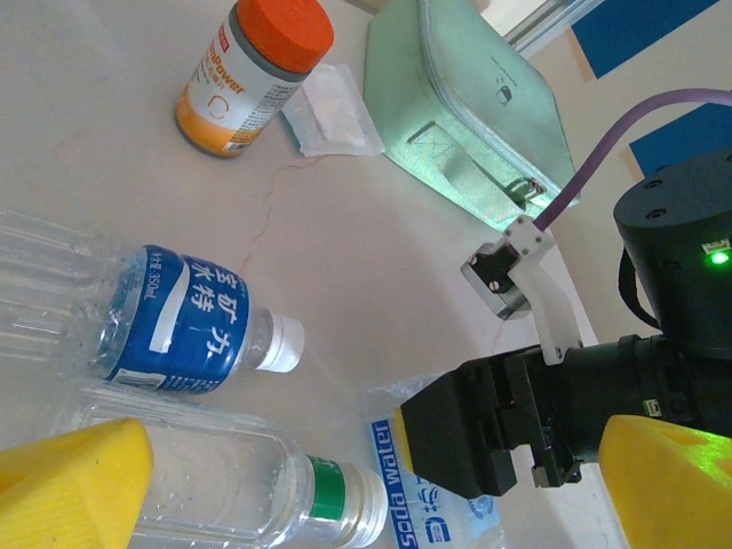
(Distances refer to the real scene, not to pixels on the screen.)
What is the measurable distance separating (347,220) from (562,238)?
1.553ft

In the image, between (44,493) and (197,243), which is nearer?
(44,493)

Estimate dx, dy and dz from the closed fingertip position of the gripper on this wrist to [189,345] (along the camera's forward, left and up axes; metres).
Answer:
(0.093, 0.075, 0.005)

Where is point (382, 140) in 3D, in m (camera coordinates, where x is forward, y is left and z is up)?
(0.427, -0.015, 0.127)

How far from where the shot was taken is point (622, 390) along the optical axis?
0.189 metres

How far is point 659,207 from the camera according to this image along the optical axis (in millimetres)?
162

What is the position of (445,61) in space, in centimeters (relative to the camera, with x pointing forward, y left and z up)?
(39.8, -7.0, 18.9)

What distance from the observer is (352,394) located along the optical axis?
12.07 inches

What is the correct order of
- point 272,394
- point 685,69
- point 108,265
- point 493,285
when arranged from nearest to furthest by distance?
point 108,265, point 493,285, point 272,394, point 685,69

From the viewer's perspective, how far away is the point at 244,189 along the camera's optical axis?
1.013 feet

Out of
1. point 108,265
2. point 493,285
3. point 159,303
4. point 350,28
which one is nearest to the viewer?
point 159,303

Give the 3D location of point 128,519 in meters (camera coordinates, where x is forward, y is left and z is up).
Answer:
(0.087, 0.047, -0.048)

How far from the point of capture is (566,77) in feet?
2.272

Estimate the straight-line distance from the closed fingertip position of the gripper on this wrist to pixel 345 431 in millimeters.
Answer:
209

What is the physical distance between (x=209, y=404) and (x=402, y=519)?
0.423 ft

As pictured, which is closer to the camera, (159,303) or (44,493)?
(44,493)

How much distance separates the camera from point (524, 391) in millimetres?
202

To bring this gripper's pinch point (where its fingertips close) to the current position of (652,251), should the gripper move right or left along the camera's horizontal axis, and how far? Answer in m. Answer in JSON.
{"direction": "right", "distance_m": 0.099}

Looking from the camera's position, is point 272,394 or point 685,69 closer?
point 272,394

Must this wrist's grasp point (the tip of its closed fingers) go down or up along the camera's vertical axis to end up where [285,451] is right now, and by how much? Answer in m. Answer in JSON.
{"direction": "down", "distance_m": 0.044}

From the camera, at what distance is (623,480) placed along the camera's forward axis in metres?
0.086

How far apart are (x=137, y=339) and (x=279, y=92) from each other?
15.6cm

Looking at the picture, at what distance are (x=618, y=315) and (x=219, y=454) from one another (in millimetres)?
648

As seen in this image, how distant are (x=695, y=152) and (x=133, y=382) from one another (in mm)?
700

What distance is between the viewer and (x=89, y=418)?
0.569 feet

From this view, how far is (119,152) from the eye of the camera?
0.847 ft

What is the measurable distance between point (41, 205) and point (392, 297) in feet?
0.793
